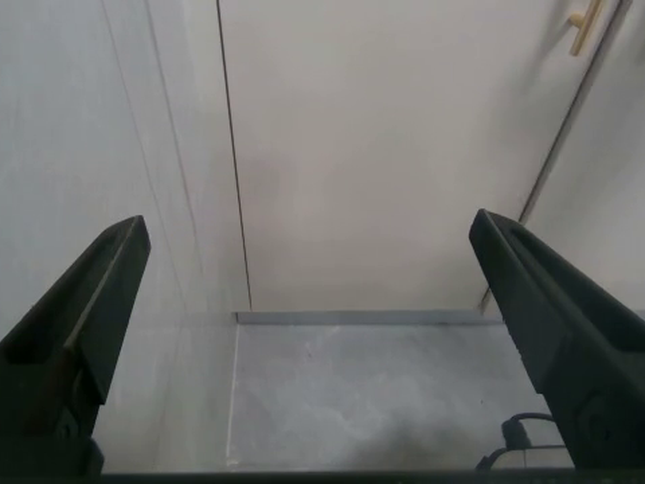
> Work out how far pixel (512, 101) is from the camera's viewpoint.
52.0 cm.
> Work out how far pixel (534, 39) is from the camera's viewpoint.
47.5 cm.
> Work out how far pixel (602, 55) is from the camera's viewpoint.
49.5 cm.
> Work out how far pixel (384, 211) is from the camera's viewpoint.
61.5 cm.
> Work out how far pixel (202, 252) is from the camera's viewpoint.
46.9 cm.
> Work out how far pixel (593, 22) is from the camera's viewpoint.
44.5 cm.
